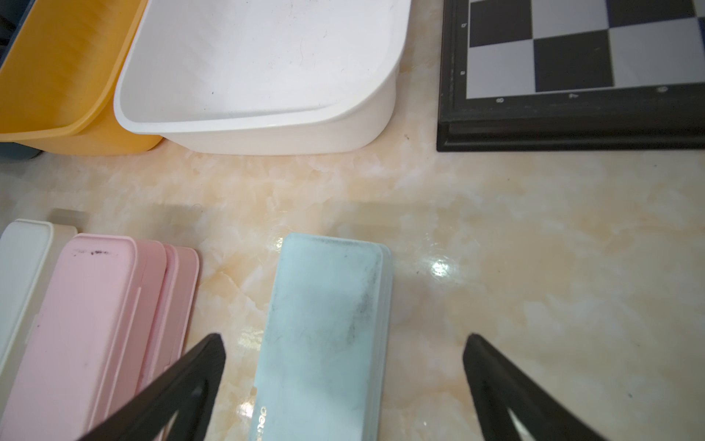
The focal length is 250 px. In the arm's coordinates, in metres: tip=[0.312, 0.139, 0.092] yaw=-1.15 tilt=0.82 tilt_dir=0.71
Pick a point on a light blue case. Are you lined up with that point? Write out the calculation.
Light blue case: pixel (324, 305)
Going straight down, the gripper lands at: (364, 341)
Offset right in the image ~ -0.023 m
Offset up in the image ~ 0.016 m
Image right, in the arm's axes = (cos(yaw), sin(yaw)) = (cos(-1.15), sin(-1.15)) = (0.408, -0.913)
Image up, in the arm's axes = (-sin(yaw), cos(yaw)) = (0.913, 0.408)
Move = offset right * image right + offset up * image up = -0.023 * (0.408, -0.913) + 0.016 * (0.913, 0.408) = (0.005, 0.028) m
Target = tip + move = (0.312, 0.139) + (0.005, 0.028) = (0.317, 0.167) m
Length of the move = sqrt(0.005**2 + 0.028**2) = 0.028 m
Lined up (within 0.02 m)? 0.028 >= 0.02, so no
